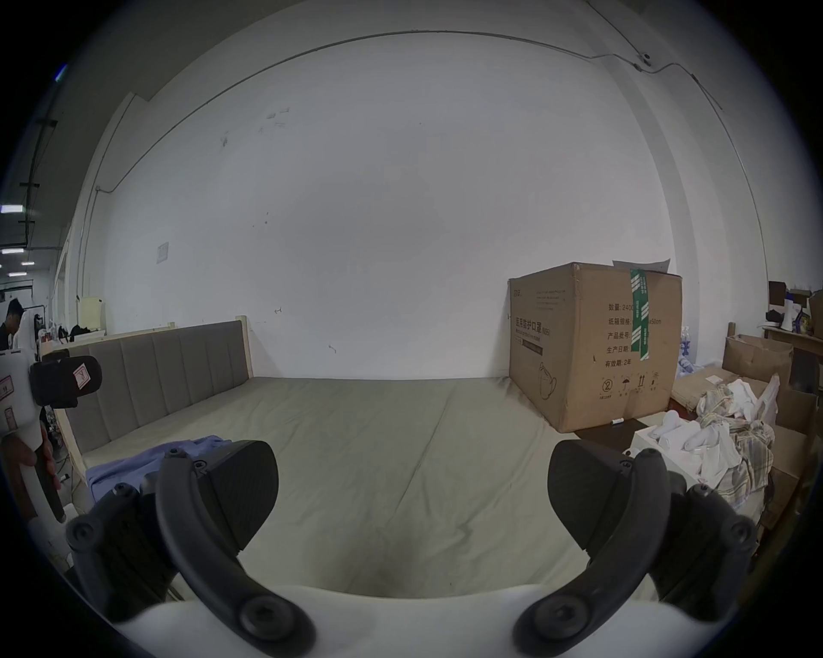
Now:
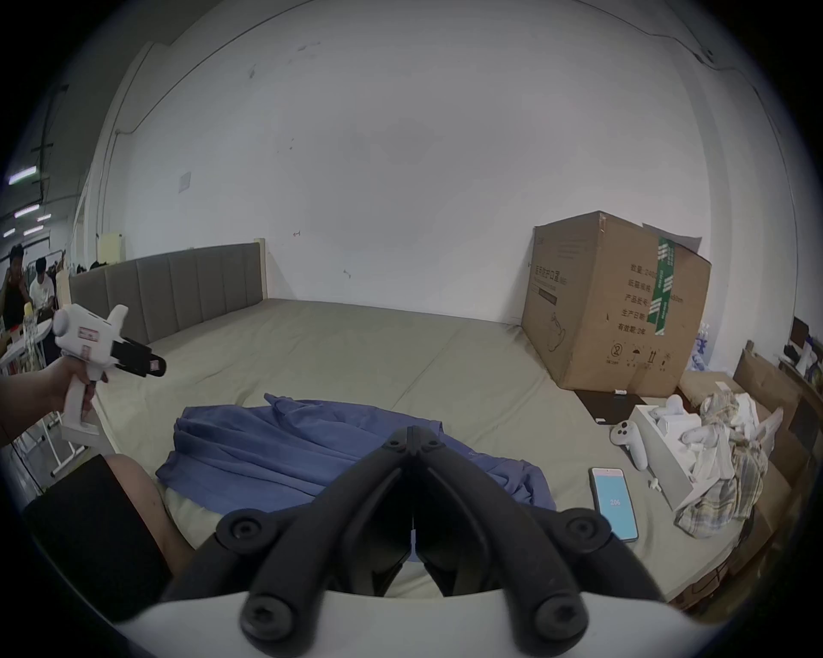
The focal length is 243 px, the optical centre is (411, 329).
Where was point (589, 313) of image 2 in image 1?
[576, 360]
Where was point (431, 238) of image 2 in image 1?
[411, 306]
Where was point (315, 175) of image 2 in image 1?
[291, 251]
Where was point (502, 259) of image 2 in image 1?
[482, 316]
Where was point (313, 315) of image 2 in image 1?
[304, 395]
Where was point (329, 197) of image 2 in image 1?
[307, 272]
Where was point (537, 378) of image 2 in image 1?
[537, 429]
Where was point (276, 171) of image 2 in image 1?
[252, 247]
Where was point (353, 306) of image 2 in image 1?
[342, 381]
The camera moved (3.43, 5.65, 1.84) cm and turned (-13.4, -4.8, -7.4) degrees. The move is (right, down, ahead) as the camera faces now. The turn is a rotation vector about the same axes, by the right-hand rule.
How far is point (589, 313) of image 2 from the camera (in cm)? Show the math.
Match in image 1: (576, 360)
Lens distortion: too large to triangulate
Depth by eye ≈ 51.7 cm
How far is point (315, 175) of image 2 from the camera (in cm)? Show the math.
Match in image 1: (291, 251)
Lens distortion: too large to triangulate
Depth by eye ≈ 108.9 cm
